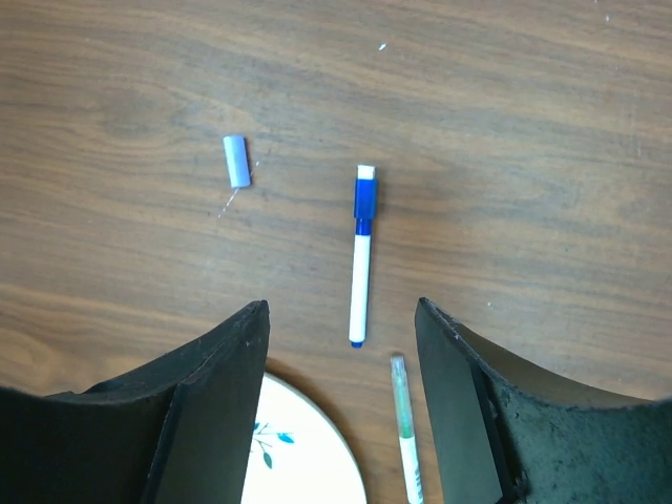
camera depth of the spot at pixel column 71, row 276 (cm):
29.8
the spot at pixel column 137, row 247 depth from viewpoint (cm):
28.3
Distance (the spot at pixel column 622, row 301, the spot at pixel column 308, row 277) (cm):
18.4
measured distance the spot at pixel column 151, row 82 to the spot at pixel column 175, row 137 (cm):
3.7
